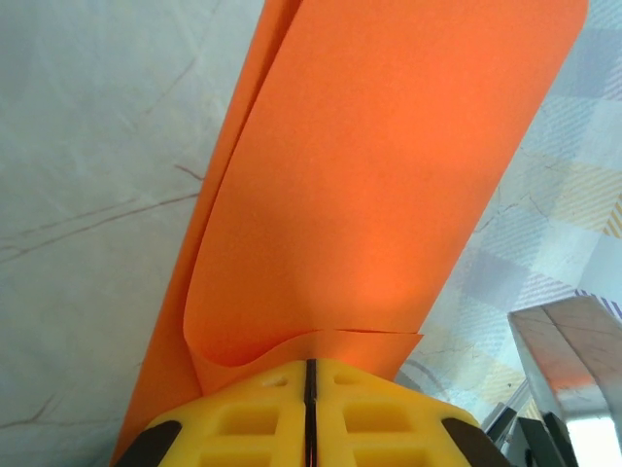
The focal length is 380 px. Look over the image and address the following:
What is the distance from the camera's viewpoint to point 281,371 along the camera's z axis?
0.081 m

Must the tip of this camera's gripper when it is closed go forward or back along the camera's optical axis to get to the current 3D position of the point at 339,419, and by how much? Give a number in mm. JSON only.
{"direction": "back", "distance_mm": 30}

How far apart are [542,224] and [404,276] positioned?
0.163 metres

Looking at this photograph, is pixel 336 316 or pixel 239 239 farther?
pixel 336 316

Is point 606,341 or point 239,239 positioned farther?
point 606,341

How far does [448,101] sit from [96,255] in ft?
0.258

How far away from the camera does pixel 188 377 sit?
6.7 cm

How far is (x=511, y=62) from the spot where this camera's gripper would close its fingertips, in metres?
0.096

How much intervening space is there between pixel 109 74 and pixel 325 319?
0.066 meters

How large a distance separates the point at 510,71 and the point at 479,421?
32.5cm

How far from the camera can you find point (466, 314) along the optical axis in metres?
0.179

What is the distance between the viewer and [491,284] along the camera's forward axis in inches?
7.45

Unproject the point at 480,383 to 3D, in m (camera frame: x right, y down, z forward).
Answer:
(0.123, 0.105, 0.266)

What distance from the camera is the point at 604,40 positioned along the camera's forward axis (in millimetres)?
177

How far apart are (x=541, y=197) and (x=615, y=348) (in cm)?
13.1

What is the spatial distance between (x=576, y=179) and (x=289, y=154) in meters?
0.260

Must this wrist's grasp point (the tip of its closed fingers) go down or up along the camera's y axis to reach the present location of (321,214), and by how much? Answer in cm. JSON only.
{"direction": "up", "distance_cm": 3.9}

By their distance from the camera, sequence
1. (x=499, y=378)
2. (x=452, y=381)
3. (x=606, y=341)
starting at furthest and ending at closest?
(x=499, y=378) → (x=452, y=381) → (x=606, y=341)

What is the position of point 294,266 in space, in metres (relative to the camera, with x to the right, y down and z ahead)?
(-0.002, 0.006, 0.075)

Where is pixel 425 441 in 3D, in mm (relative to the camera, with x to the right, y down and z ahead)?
(18, 31, 56)

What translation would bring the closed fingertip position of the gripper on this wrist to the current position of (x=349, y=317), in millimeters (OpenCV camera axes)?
(10, -14, 3)

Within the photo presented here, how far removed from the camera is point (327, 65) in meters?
0.062

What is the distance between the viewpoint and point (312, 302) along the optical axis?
83 mm

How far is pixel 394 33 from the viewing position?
0.069 meters

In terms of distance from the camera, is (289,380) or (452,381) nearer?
(289,380)

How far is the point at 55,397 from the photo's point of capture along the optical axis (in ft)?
0.168

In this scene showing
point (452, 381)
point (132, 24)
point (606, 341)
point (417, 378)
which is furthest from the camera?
point (452, 381)
